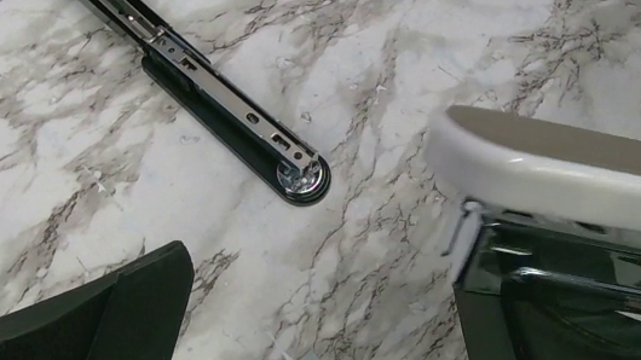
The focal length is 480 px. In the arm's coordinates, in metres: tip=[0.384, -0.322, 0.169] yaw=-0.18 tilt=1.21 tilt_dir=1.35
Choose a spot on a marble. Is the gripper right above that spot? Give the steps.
Marble: pixel (562, 9)
Going straight down, the gripper lands at: (306, 302)
Error right in the image ≈ 0.200 m
Error up in the image ≈ 0.228 m
Image right, in the arm's axes = (cos(yaw), sin(yaw)) = (cos(-0.18), sin(-0.18)) = (0.984, -0.179)
Image up, in the arm's axes = (-sin(yaw), cos(yaw)) = (0.179, 0.984)
Move = error right × image right + error up × image up = 0.200 × (0.984, -0.179) + 0.228 × (0.179, 0.984) = (0.238, 0.189) m
Target = tip + move = (0.384, -0.322) + (0.238, 0.189) = (0.622, -0.133) m
Distance to move = √(0.238² + 0.189²) = 0.304 m
Lined up (within 0.02 m)? 0.304 ≥ 0.02, so no
